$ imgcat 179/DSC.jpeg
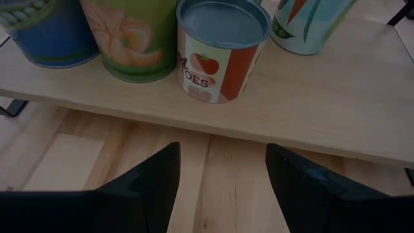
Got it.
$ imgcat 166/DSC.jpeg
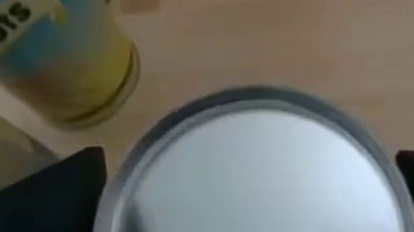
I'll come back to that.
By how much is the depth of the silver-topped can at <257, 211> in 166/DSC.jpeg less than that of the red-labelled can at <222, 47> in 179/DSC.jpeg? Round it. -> 0.03 meters
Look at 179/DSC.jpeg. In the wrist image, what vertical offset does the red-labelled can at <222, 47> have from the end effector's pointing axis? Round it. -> up: 0.05 meters
